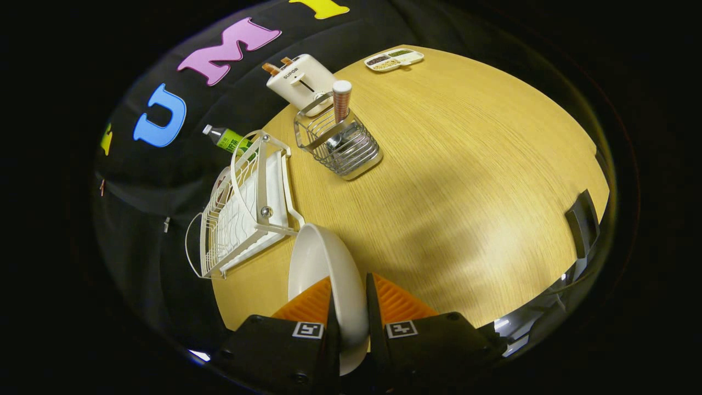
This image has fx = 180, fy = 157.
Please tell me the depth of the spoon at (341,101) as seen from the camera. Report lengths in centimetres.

12.1 centimetres

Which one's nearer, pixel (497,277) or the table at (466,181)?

pixel (497,277)

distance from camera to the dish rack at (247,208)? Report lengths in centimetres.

19.1 centimetres

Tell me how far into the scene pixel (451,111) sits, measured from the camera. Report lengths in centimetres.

19.9 centimetres

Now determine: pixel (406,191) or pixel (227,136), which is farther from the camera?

pixel (227,136)

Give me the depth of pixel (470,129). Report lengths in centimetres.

17.6 centimetres

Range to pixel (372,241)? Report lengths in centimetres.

20.5 centimetres

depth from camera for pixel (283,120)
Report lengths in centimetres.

47.7 centimetres

